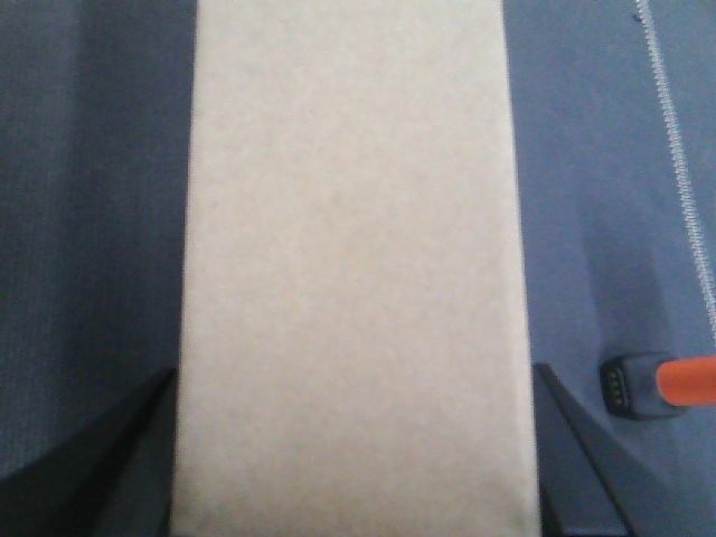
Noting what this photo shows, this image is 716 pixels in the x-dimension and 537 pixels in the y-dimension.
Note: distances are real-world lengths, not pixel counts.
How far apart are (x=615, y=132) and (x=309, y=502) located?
0.47m

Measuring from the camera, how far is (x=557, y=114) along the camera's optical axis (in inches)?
16.67

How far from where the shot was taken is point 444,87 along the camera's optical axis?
81 mm

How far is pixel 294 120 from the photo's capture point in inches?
3.19

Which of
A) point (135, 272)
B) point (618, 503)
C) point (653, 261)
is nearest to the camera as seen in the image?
point (618, 503)

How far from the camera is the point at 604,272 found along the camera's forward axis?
395mm

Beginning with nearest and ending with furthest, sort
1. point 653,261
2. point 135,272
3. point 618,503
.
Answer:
point 618,503
point 135,272
point 653,261

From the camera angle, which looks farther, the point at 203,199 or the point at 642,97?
the point at 642,97

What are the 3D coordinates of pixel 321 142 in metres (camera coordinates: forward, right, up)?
(0.080, -0.004, 0.015)

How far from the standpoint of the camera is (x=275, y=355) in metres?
0.07

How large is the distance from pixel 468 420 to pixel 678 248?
0.47 meters

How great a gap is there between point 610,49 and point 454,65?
49.4cm

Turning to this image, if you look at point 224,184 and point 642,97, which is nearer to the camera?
point 224,184

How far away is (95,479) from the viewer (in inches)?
2.65

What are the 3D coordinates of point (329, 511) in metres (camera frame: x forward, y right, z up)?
(0.069, -0.002, -0.033)

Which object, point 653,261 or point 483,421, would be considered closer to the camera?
point 483,421

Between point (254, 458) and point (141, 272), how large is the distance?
166 millimetres

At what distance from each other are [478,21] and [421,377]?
54mm

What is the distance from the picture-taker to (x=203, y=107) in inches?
3.24

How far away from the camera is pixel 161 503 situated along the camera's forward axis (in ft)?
0.26

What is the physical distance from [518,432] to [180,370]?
45 millimetres

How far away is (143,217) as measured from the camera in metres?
0.23

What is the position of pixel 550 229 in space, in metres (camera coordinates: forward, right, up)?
(0.375, 0.138, 0.012)
